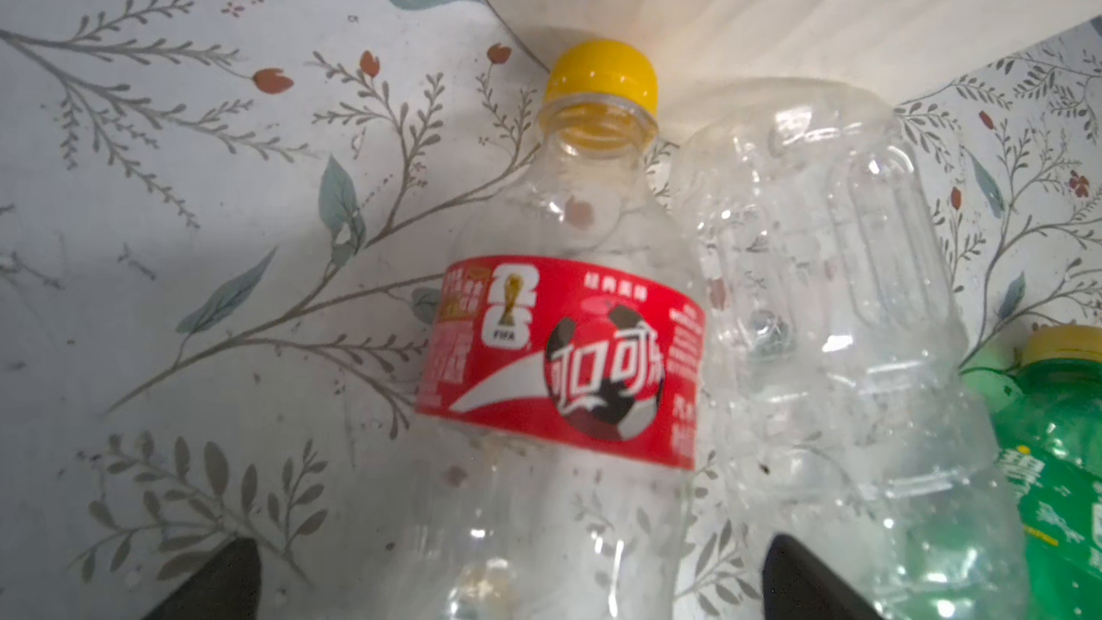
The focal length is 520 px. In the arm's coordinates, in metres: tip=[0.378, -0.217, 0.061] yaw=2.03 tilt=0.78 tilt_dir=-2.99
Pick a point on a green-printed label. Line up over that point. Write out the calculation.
Green-printed label: at (1093, 513)
Where the gripper would land: (505, 571)
Error right in the image ≈ 0.195 m
Error up in the image ≈ -0.001 m
Image right, in the arm's axes = (cos(yaw), sin(yaw)) = (cos(2.03), sin(2.03)) = (-0.443, 0.896)
Image up, in the arm's axes = (-sin(yaw), cos(yaw)) = (-0.896, -0.443)
Move = error right × image right + error up × image up = 0.195 × (-0.443, 0.896) + (-0.001) × (-0.896, -0.443) = (-0.085, 0.175) m
Target = tip + move = (0.378, -0.217) + (-0.085, 0.175) = (0.293, -0.042) m
Distance to move = √((-0.085)² + 0.175²) = 0.195 m
Lined up before moving (within 0.02 m)? 0.195 ≥ 0.02, so no
